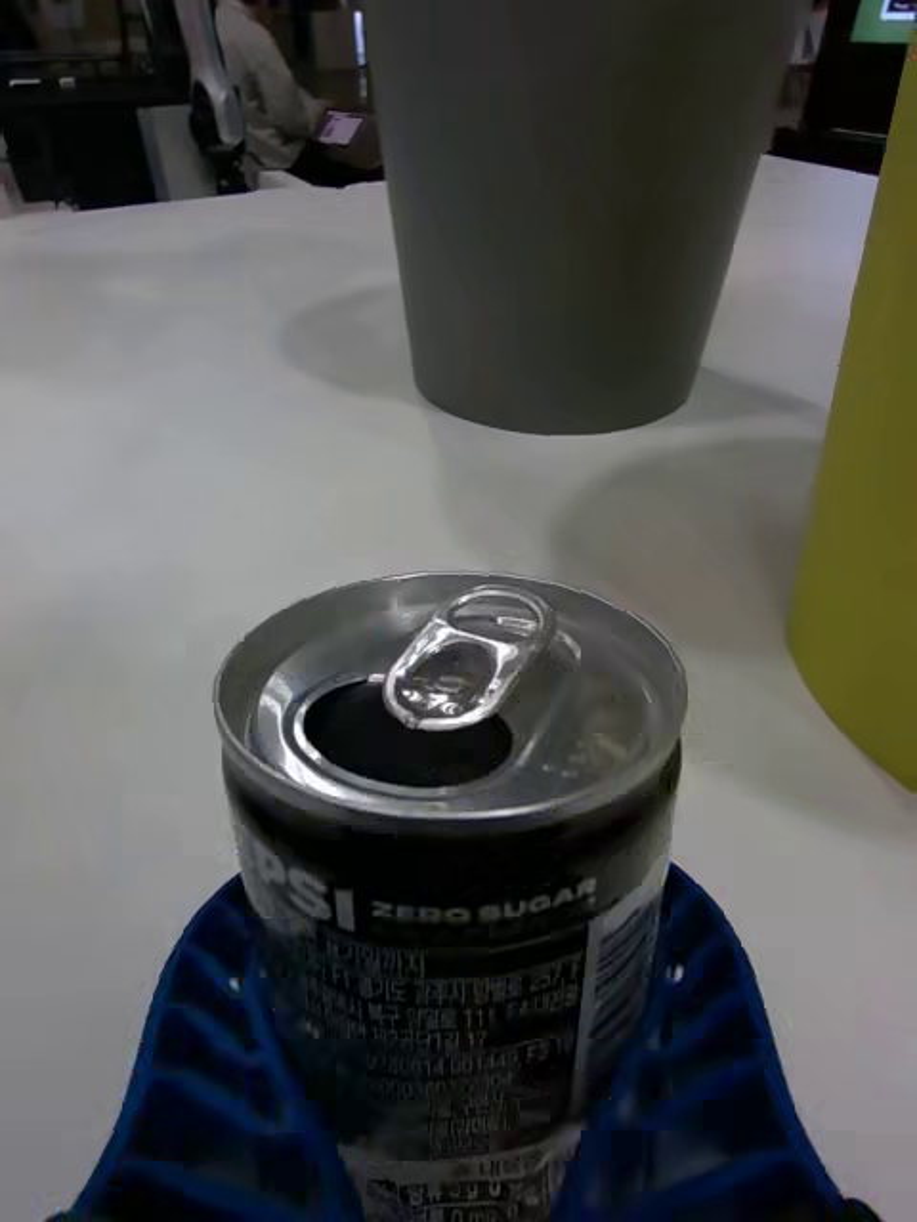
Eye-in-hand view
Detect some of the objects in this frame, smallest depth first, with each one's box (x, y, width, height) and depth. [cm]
- yellow cup: [789, 38, 128, 752], 20.6 cm
- gray cup: [367, 0, 433, 433], 29.3 cm

